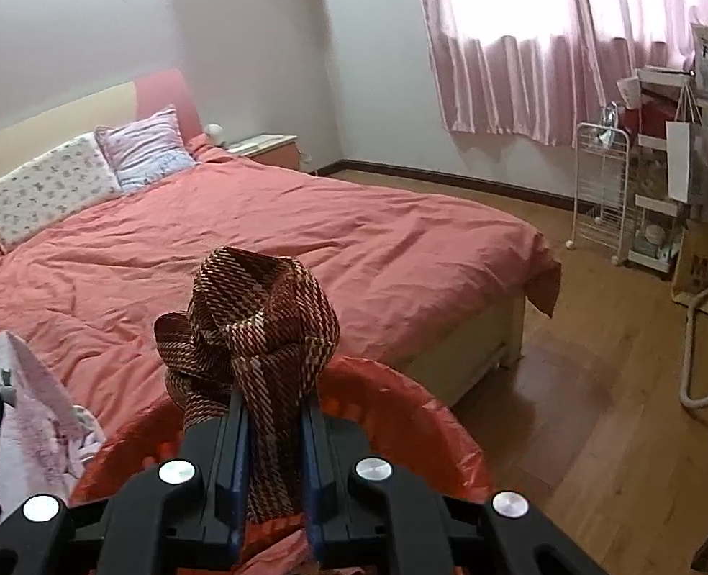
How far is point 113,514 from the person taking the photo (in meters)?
0.059

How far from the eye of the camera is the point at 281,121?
2.792 m

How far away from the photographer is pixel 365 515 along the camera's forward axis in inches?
2.86

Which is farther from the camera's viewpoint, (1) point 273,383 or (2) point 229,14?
(2) point 229,14

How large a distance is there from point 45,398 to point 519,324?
1.153 m

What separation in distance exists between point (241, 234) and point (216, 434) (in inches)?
48.40

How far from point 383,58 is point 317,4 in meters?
0.662

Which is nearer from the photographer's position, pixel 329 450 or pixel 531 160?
pixel 329 450

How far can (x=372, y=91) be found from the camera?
275.9 cm

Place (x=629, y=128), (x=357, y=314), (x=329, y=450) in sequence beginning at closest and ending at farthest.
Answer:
(x=329, y=450)
(x=357, y=314)
(x=629, y=128)

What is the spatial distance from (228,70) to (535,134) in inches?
71.59

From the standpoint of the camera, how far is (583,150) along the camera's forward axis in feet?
6.087

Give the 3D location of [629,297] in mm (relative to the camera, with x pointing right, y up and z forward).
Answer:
(1065, -45, 1468)

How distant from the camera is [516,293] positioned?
3.789ft

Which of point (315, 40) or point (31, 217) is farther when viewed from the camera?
point (315, 40)

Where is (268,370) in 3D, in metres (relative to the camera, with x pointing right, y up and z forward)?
(-0.019, -0.019, 0.098)

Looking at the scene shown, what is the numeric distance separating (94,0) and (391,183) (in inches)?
84.76

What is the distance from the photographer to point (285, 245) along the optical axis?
1134 millimetres

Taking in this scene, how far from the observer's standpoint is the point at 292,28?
103.33 inches

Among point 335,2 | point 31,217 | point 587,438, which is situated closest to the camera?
point 587,438

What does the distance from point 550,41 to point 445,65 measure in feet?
2.223

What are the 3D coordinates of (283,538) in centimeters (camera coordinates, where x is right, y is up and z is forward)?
(-6.5, -26.9, 41.6)

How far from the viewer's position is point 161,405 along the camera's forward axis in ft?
1.042
